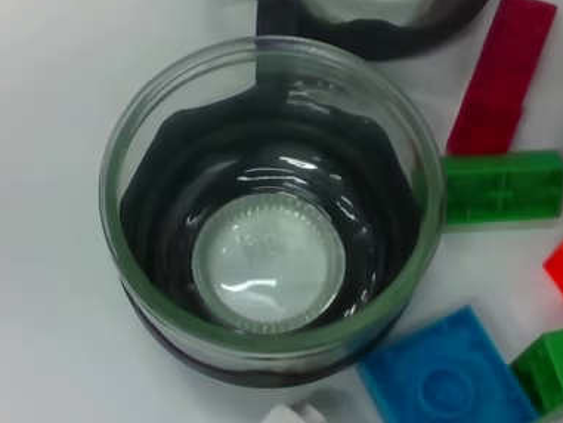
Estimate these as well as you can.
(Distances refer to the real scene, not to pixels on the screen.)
* **Euclidean the spot at (398, 191)–the spot at (115, 323):** 3in.
* **camera range to the spot at (442, 76):** 10in.
* **distance from camera to the spot at (99, 383):** 9in.
